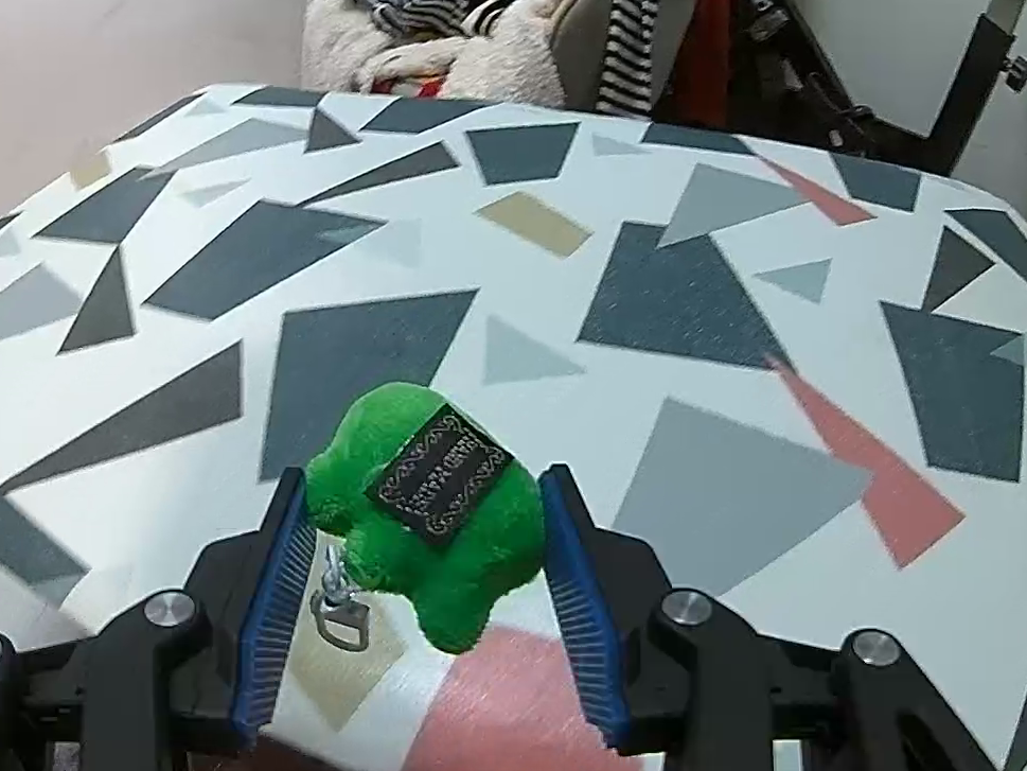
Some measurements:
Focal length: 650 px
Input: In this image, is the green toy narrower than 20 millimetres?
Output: No
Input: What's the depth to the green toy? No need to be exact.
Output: Measured from the camera, the green toy is 110 millimetres away.
